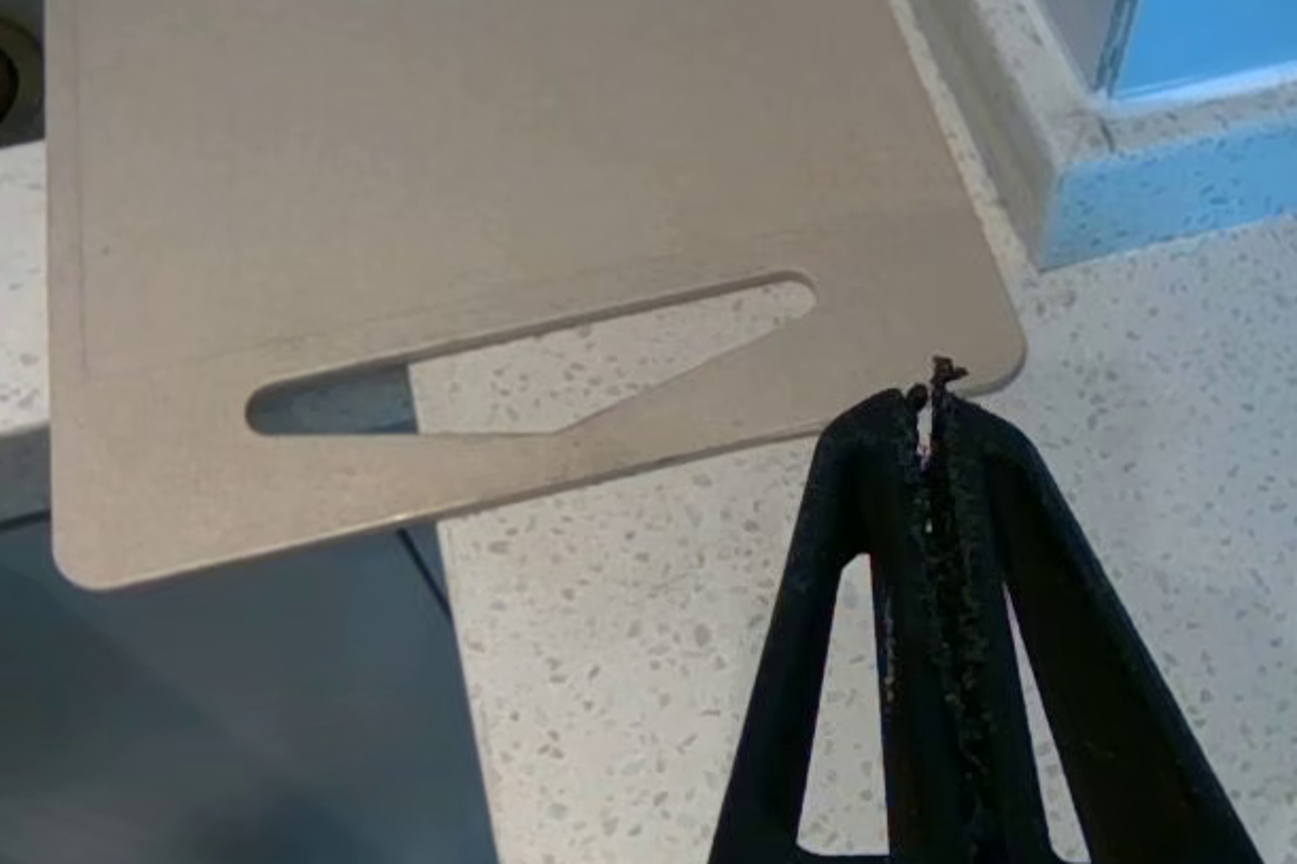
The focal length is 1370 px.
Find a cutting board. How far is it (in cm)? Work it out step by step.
Position in the image: (489, 94)
Edge pixels: (50, 154), (941, 141)
Apparent size = sqrt((941 - 50)^2 + (154 - 141)^2) = 891 px
Actual size: about 25.3 cm
Depth = focal length * actual size / apparent size = 1370 * 25.3 / 891 = 38.9 cm
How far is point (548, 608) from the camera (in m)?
0.329
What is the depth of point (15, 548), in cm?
40.2
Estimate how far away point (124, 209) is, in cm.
37.8
